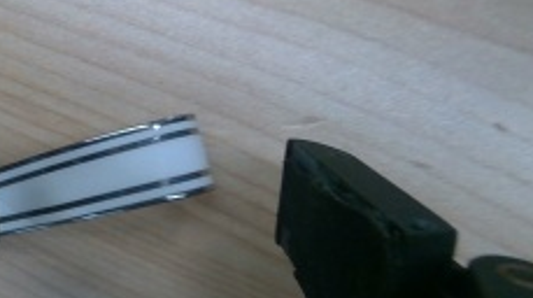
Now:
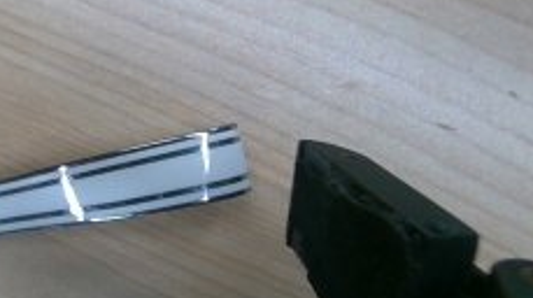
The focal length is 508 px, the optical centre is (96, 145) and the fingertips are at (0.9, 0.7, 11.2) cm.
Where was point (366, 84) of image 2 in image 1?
[328, 120]
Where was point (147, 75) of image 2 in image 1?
[88, 113]
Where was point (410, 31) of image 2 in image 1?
[375, 58]
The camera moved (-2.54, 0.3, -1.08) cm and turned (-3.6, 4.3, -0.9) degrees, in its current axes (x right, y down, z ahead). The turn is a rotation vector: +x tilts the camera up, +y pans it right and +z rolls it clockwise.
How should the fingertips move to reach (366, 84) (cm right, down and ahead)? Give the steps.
In image 1: (328, 120)
Lens distortion: small
With the camera's turn undone = (328, 120) rotated by (3.6, -4.3, 0.9) degrees = (285, 92)
Disparity in x = 285 - 366 = -81 px
Pixels from centre = 285 - 96 = 189 px
Depth = (focal length * move right - pixels from centre * move ahead) / disparity = (508 * (-2.54) - 189 * (-1.08)) / (-81) = (-1290.32 - (-204.12)) / (-81) = -1086.2 / (-81) = 13.4 cm
Right of the camera = (x - centre x) * depth / focal length = (366 - 96) * 13.4 / 508 = 7.1 cm
Down from the camera = (y - centre y) * depth / focal length = (84 - 145) * 13.4 / 508 = -1.6 cm
From the fingertips = (right, down, depth) - fingertips = (7.1, -1.6, 13.4) - (0.9, 0.7, 11.2) = (6.2, -2.3, 2.2) cm
Between the fingers? no
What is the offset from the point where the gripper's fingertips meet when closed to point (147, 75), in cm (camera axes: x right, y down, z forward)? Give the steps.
In image 1: (88, 113)
Lens distortion: small
With the camera's turn undone = (88, 113) rotated by (3.6, -4.3, 0.9) degrees = (50, 80)
Disparity in x = 50 - 147 = -97 px
Pixels from centre = 50 - 96 = -46 px
Depth = (focal length * move right - pixels from centre * move ahead) / disparity = (508 * (-2.54) - (-46) * (-1.08)) / (-97) = (-1290.32 - 49.68) / (-97) = -1340 / (-97) = 13.8 cm
Right of the camera = (x - centre x) * depth / focal length = (147 - 96) * 13.8 / 508 = 1.4 cm
Down from the camera = (y - centre y) * depth / focal length = (75 - 145) * 13.8 / 508 = -1.9 cm
From the fingertips = (right, down, depth) - fingertips = (1.4, -1.9, 13.8) - (0.9, 0.7, 11.2) = (0.5, -2.6, 2.6) cm
Between the fingers? no
